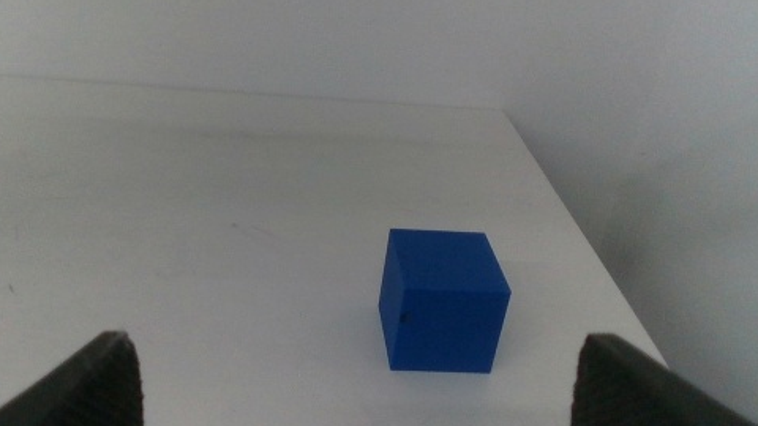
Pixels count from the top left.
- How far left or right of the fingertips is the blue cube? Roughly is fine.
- 5 centimeters right or so.
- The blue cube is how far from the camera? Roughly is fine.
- The depth is 32 centimeters.
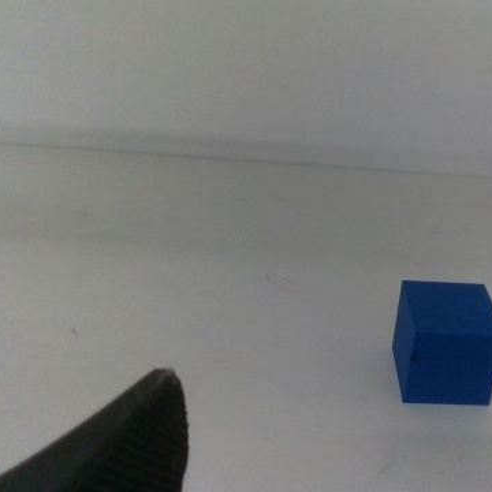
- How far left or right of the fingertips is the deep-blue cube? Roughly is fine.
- 5 centimeters right or so.
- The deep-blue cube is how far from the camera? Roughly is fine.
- The depth is 32 centimeters.
